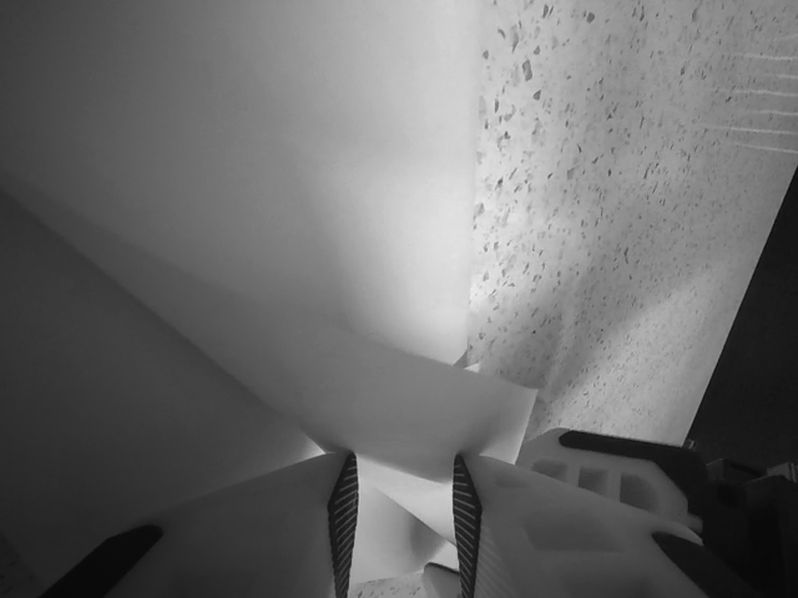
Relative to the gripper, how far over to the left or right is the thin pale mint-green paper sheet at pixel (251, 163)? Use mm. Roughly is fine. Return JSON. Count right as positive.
{"right_mm": -23}
